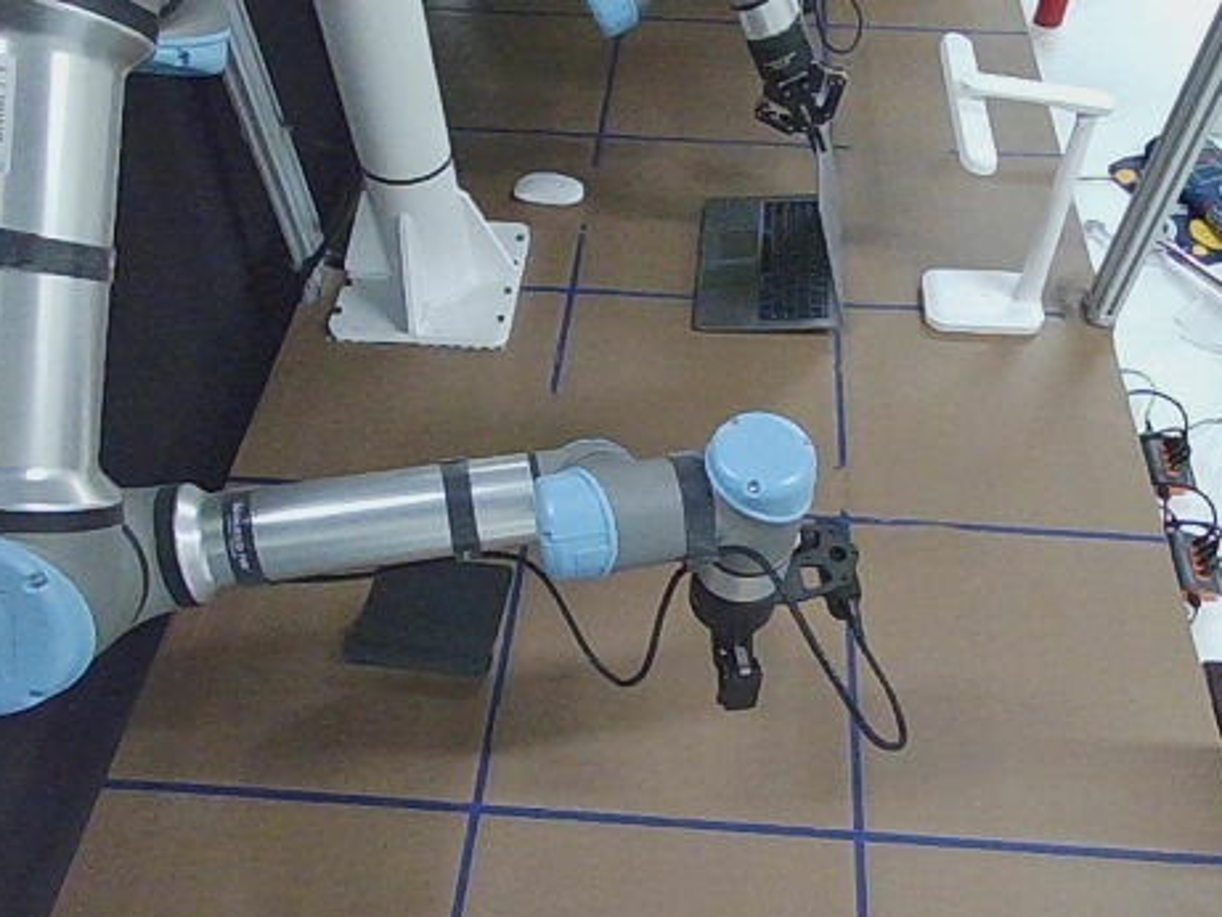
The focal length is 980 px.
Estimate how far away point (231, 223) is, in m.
1.424
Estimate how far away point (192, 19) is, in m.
0.658
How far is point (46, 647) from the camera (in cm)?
56.9
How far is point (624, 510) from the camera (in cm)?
65.1
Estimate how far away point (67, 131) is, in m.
0.547
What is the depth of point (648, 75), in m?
1.826
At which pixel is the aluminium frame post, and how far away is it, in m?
(1138, 239), 1.315 m
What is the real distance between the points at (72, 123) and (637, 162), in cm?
122.2
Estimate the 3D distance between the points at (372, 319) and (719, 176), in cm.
63.3
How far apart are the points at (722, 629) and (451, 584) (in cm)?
48.5
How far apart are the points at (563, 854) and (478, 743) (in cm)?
15.5
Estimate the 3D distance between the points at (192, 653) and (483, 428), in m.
0.456
